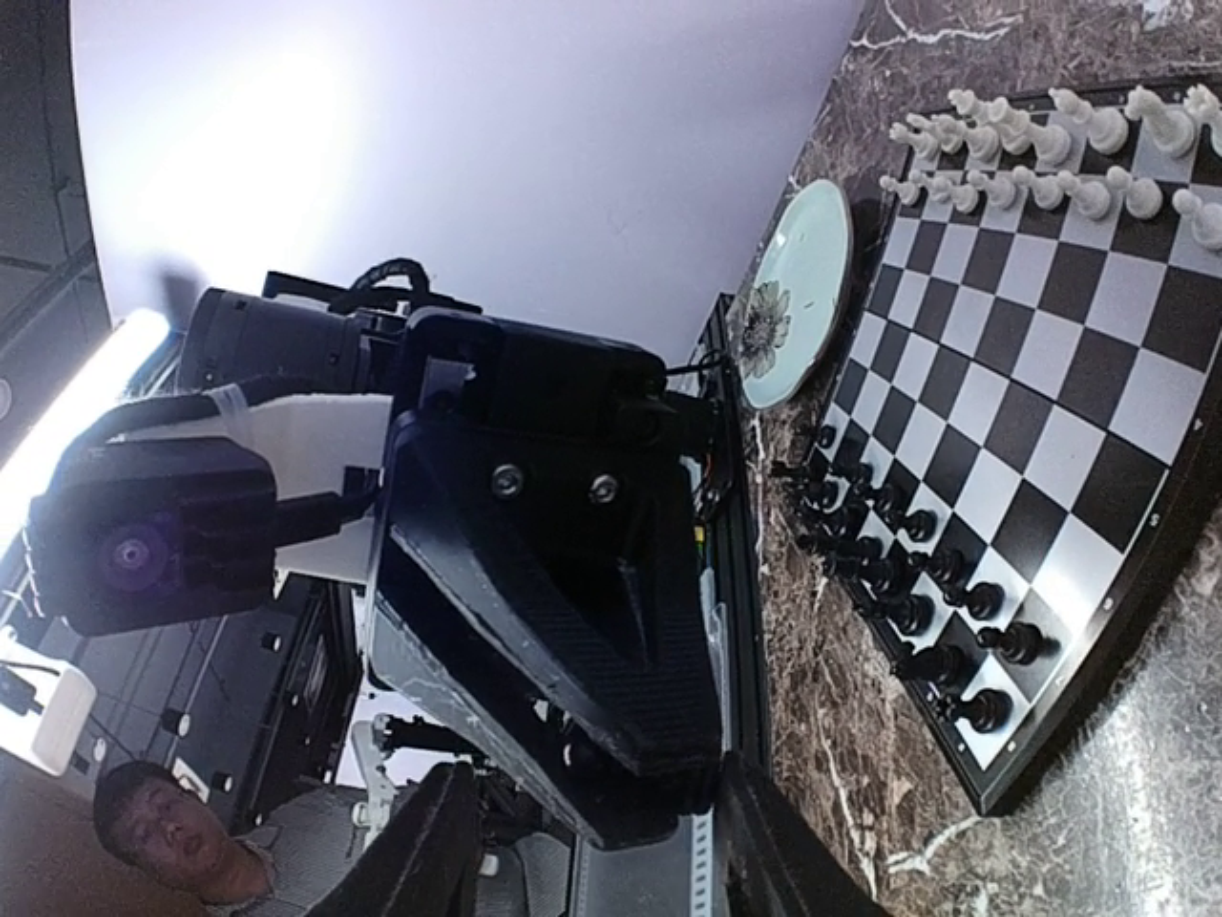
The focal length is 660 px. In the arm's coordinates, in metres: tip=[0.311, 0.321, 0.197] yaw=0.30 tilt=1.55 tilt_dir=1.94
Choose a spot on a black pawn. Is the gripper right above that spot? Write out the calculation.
Black pawn: pixel (1020, 644)
Going straight down, the gripper lands at: (595, 792)
Error right in the image ≈ -0.016 m, ignoring height (the point only appears right of the landing spot because of the viewpoint)
Error up in the image ≈ 0.081 m
Image right, in the arm's axes = (cos(yaw), sin(yaw)) = (cos(0.30), sin(0.30)) = (0.955, 0.296)
Image up, in the arm's axes = (-sin(yaw), cos(yaw)) = (-0.296, 0.955)
Move = error right × image right + error up × image up = -0.016 × (0.955, 0.296) + 0.081 × (-0.296, 0.955) = (-0.039, 0.073) m
Goal = tip + move = (0.311, 0.321) + (-0.039, 0.073) = (0.272, 0.394) m
Distance to move = √((-0.039)² + 0.073²) = 0.083 m
Lined up (within 0.02 m)? 0.083 ≥ 0.02, so no
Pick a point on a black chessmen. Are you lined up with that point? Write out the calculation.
Black chessmen: pixel (986, 711)
Going straight down, the gripper lands at: (595, 792)
Error right in the image ≈ -0.041 m, ignoring height (the point only appears right of the landing spot because of the viewpoint)
Error up in the image ≈ 0.071 m
Image right, in the arm's axes = (cos(yaw), sin(yaw)) = (cos(0.30), sin(0.30)) = (0.955, 0.296)
Image up, in the arm's axes = (-sin(yaw), cos(yaw)) = (-0.296, 0.955)
Move = error right × image right + error up × image up = -0.041 × (0.955, 0.296) + 0.071 × (-0.296, 0.955) = (-0.060, 0.056) m
Goal = tip + move = (0.311, 0.321) + (-0.060, 0.056) = (0.251, 0.377) m
Distance to move = √((-0.060)² + 0.056²) = 0.082 m
Lined up (within 0.02 m)? 0.082 ≥ 0.02, so no
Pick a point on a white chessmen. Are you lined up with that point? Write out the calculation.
White chessmen: pixel (1104, 123)
Going straight down, the gripper lands at: (595, 792)
Error right in the image ≈ 0.171 m
Error up in the image ≈ 0.166 m
Image right, in the arm's axes = (cos(yaw), sin(yaw)) = (cos(0.30), sin(0.30)) = (0.955, 0.296)
Image up, in the arm's axes = (-sin(yaw), cos(yaw)) = (-0.296, 0.955)
Move = error right × image right + error up × image up = 0.171 × (0.955, 0.296) + 0.166 × (-0.296, 0.955) = (0.114, 0.209) m
Goal = tip + move = (0.311, 0.321) + (0.114, 0.209) = (0.425, 0.530) m
Distance to move = √(0.114² + 0.209²) = 0.238 m
Lined up (within 0.02 m)? 0.238 ≥ 0.02, so no
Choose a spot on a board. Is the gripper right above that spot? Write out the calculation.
Board: pixel (1028, 386)
Going straight down, the gripper lands at: (595, 792)
Error right in the image ≈ 0.057 m
Error up in the image ≈ 0.157 m
Image right, in the arm's axes = (cos(yaw), sin(yaw)) = (cos(0.30), sin(0.30)) = (0.955, 0.296)
Image up, in the arm's axes = (-sin(yaw), cos(yaw)) = (-0.296, 0.955)
Move = error right × image right + error up × image up = 0.057 × (0.955, 0.296) + 0.157 × (-0.296, 0.955) = (0.008, 0.167) m
Goal = tip + move = (0.311, 0.321) + (0.008, 0.167) = (0.319, 0.488) m
Distance to move = √(0.008² + 0.167²) = 0.167 m
Lined up (within 0.02 m)? 0.167 ≥ 0.02, so no
